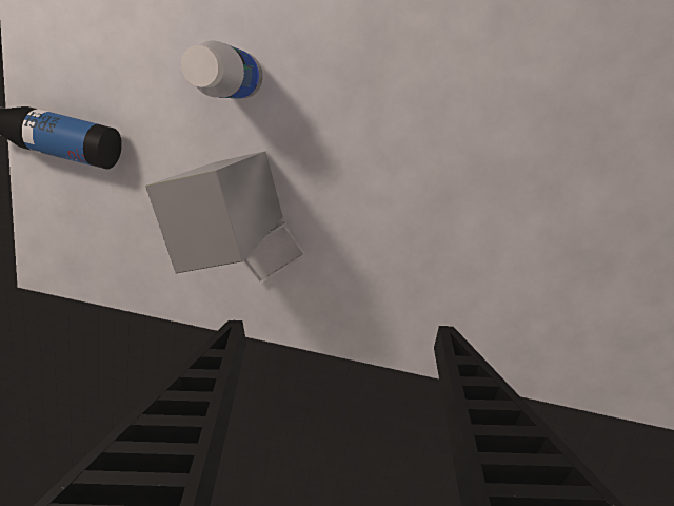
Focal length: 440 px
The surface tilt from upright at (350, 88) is 90 deg.
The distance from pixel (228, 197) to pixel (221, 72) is 0.103 meters.
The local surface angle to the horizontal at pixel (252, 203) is 90 deg.
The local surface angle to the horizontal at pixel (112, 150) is 90 deg.
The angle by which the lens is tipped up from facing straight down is 19 deg.
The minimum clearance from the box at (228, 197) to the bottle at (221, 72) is 0.055 meters.
